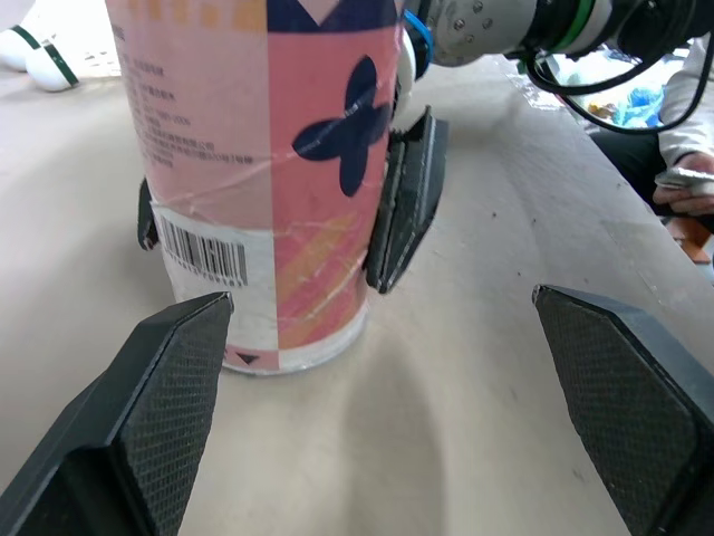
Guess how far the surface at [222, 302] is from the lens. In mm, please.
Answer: Looks like 94 mm.
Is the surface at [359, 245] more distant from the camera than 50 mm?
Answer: yes
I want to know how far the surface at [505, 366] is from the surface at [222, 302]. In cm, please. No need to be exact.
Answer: About 10 cm, straight-line.
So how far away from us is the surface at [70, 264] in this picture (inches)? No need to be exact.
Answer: 7 in from the camera.
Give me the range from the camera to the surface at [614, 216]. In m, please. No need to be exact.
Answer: The camera is 0.22 m from the surface at [614, 216].
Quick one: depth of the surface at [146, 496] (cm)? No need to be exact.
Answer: Looks like 6 cm.
